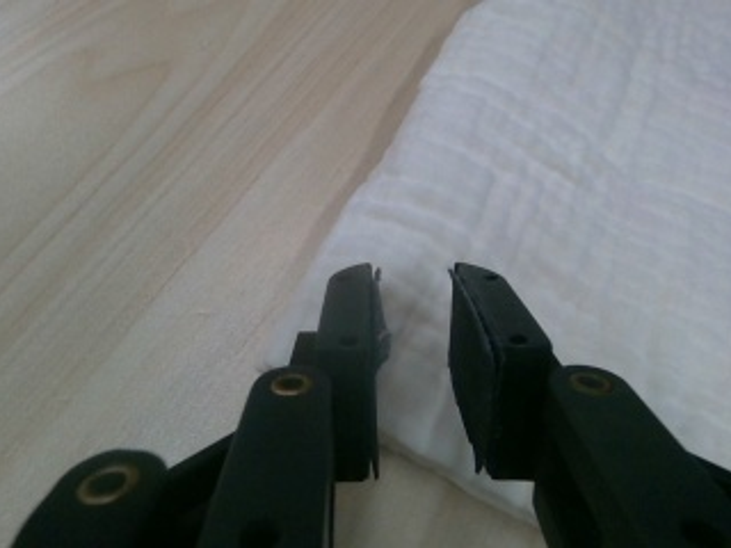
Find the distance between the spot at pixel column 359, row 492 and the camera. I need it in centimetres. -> About 11.3 cm.
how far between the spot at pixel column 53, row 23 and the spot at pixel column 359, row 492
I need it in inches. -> About 6.6 in.
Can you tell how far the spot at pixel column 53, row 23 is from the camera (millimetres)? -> About 156 mm.
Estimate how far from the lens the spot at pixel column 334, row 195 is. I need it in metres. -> About 0.145 m.
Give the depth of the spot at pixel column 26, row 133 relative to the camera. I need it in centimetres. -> About 13.8 cm.
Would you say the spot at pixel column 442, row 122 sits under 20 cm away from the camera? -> Yes.
